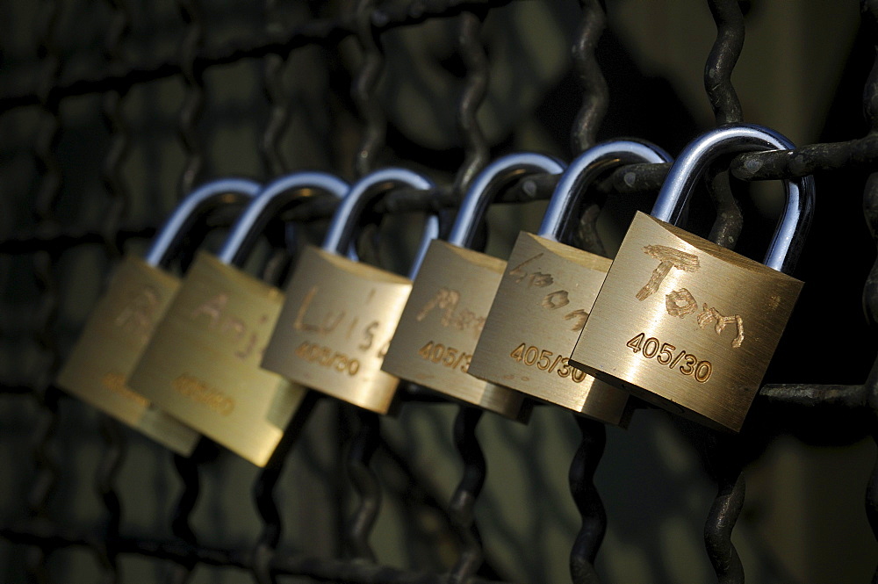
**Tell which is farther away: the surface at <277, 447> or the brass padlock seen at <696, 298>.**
surface at <277, 447>

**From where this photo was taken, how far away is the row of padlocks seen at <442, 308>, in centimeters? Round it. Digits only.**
25

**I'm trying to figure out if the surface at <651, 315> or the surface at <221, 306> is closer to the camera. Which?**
surface at <651, 315>

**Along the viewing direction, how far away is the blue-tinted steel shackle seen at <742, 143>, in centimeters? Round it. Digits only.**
23

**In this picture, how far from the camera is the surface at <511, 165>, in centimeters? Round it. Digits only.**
27

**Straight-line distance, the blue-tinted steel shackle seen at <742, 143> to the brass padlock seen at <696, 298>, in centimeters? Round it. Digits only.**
4

